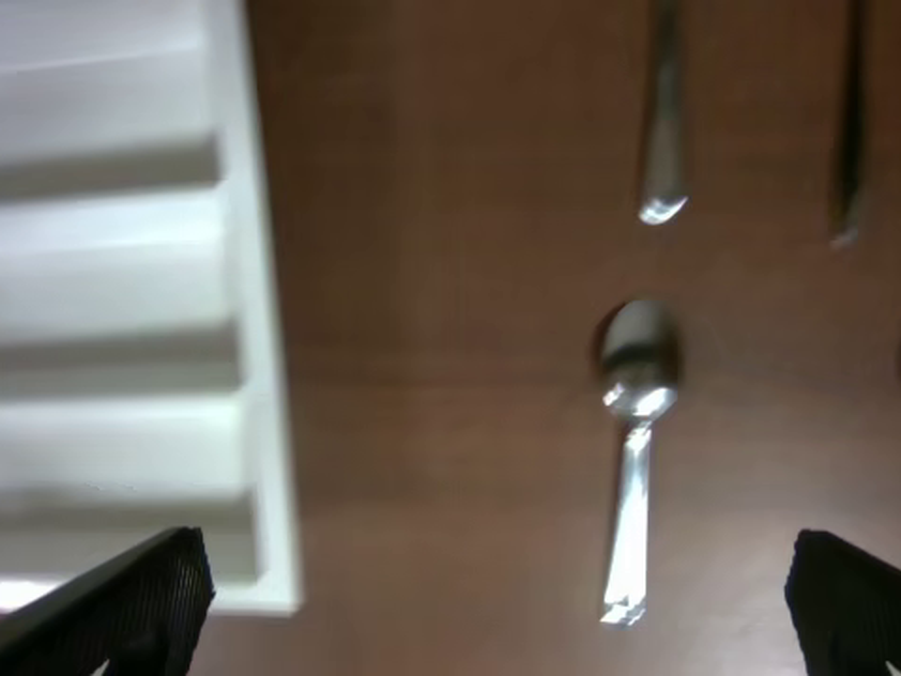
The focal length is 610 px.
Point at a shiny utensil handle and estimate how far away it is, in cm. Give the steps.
Pixel: (624, 594)
Endpoints: (621, 623), (641, 423)
Span in the image = √((641 - 621)² + (623 - 423)²) = 201 px
Real span ≈ 11.9 cm
Depth = focal length · real span / span in the image = 610 · 11.9 / 201 = 36.1 cm
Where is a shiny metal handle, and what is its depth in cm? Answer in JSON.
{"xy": [667, 194], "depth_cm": 32.3}
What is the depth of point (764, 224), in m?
0.319
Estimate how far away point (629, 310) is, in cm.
33.1
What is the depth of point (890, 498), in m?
0.328
